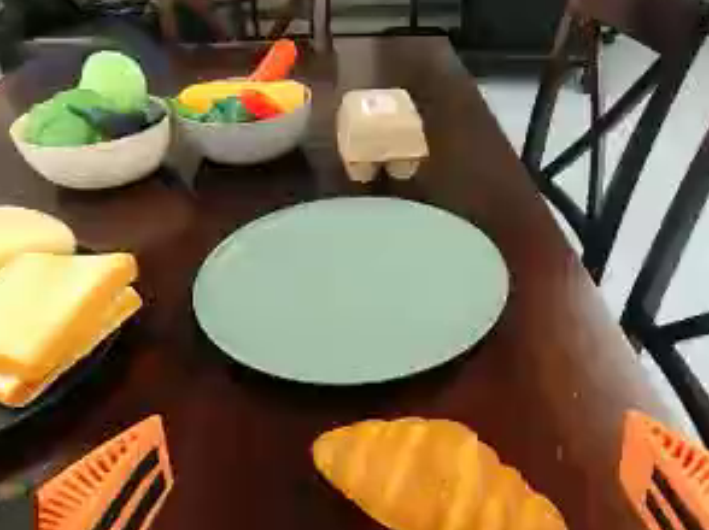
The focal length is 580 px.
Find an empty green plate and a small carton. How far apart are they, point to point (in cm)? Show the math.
Empty green plate: at (353, 319), depth ≈ 44.7 cm
Small carton: at (377, 136), depth ≈ 61.2 cm
Gap across the image ≈ 18.8 cm
Depth gap = 61.2 − 44.7 = 16.5 cm
Total distance = √(gap across the image² + depth gap²) = √(18.8² + 16.5²) = 25.0 cm
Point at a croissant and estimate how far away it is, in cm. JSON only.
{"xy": [442, 490], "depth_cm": 28.6}
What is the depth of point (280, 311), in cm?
45.4
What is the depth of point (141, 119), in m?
0.603
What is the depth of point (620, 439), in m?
0.357
